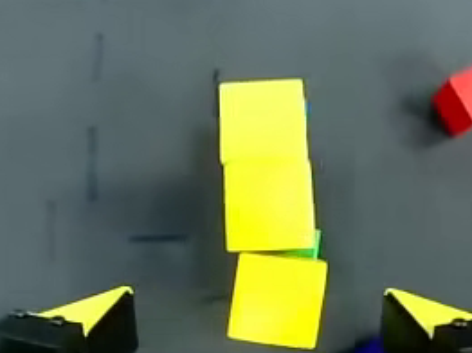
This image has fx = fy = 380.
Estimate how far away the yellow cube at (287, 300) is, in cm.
12.5
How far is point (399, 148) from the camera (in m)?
0.217
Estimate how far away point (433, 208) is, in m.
0.208
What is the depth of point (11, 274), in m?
0.216
